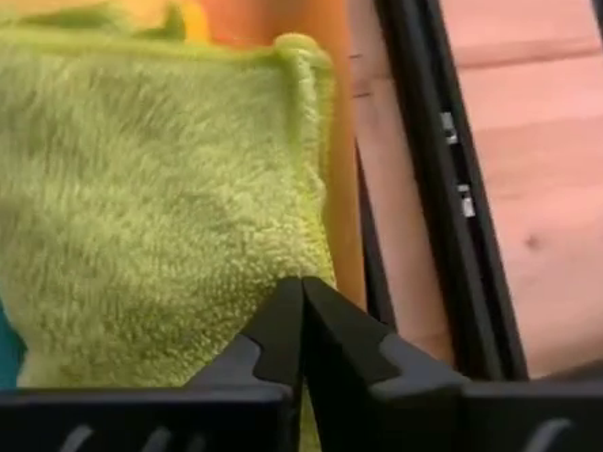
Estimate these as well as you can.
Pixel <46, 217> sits 10 cm from the camera.
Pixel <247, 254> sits 11 cm from the camera.
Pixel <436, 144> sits 20 cm from the camera.
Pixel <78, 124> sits 10 cm from the camera.
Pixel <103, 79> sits 10 cm from the camera.
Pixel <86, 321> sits 10 cm from the camera.
